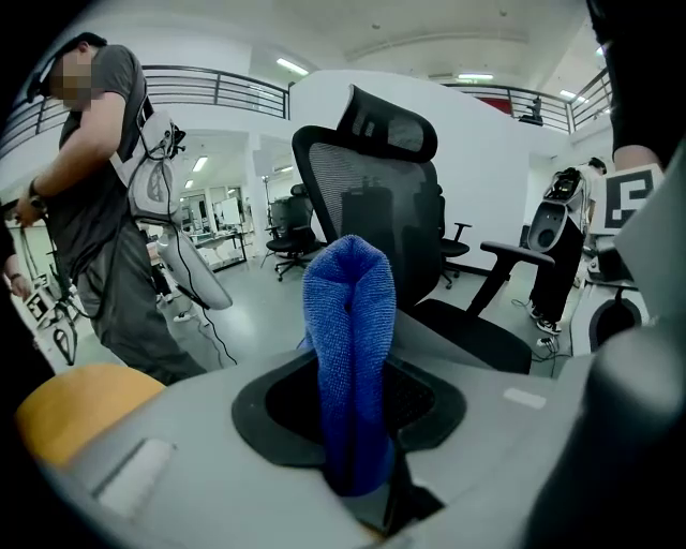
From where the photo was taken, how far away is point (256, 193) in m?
2.354

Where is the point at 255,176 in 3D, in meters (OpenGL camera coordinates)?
(-1.446, 1.502, -2.198)

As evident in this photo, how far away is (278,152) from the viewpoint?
9.820 ft

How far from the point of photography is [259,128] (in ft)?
7.128

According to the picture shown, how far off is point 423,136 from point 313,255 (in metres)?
2.451

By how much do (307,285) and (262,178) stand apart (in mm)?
2840

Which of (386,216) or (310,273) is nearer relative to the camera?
(310,273)

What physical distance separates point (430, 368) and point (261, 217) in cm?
302.3

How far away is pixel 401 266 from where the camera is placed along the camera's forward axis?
454mm

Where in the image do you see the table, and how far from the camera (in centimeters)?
(221, 250), 263.6 centimeters

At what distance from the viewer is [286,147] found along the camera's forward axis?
290.7cm

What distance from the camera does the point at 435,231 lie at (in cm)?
52.9

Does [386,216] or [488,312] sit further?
[488,312]

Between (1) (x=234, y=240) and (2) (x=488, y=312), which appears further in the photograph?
(1) (x=234, y=240)

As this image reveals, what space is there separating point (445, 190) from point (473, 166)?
46.7 centimetres

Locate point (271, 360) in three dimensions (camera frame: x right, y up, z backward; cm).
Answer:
(-3.7, -4.6, -7.2)

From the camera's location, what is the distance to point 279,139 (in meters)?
2.599

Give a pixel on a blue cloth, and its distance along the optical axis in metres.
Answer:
[348,343], 0.080 metres

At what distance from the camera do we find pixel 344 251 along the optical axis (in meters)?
0.095
